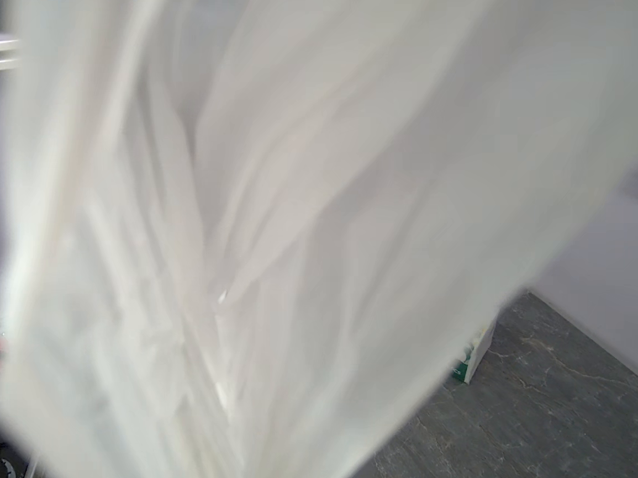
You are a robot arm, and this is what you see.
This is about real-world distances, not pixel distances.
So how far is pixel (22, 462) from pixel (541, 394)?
60.9 centimetres

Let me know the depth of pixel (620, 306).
56.8 centimetres

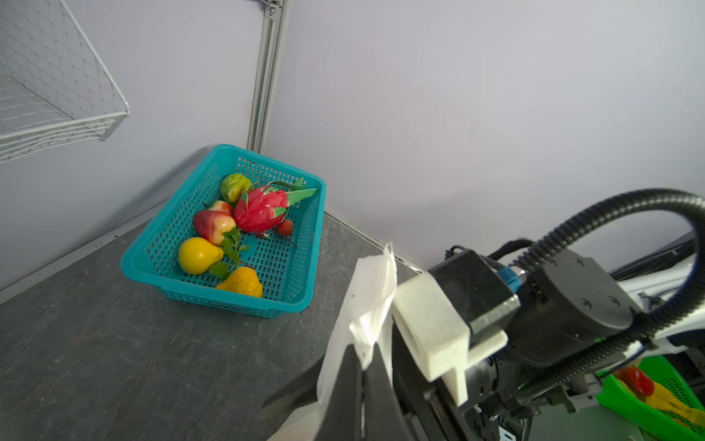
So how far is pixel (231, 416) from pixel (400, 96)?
64.0 centimetres

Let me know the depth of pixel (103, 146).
39.0 centimetres

